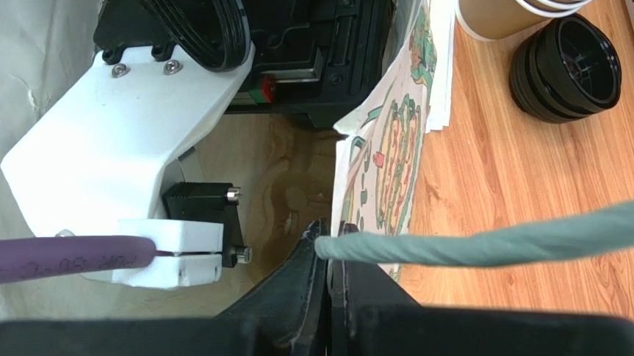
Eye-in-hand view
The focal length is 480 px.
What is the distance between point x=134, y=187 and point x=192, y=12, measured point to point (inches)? Best guess: 2.1 in.
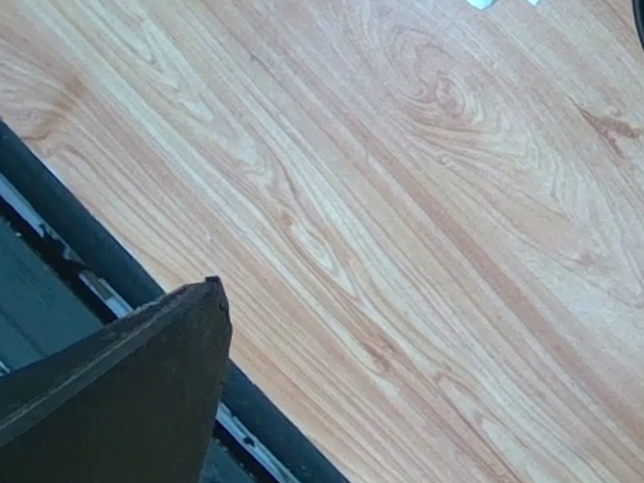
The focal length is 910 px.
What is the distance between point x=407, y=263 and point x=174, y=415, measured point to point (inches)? Best guess: 10.0 in.
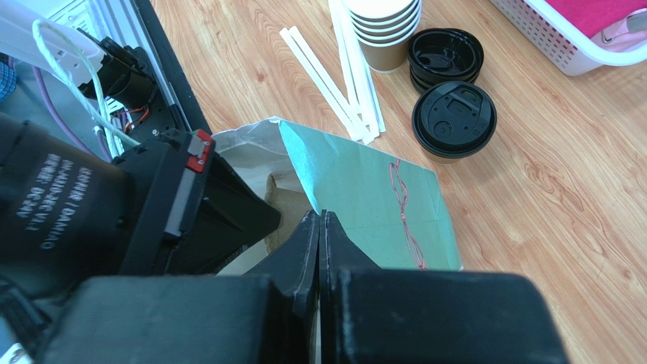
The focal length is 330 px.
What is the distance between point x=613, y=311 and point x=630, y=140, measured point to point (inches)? Best guess: 8.1 in.
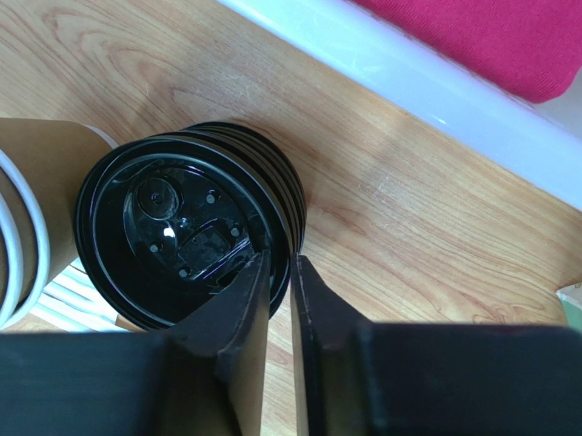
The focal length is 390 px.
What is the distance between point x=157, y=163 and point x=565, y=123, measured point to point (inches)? Best guess: 5.4 in.
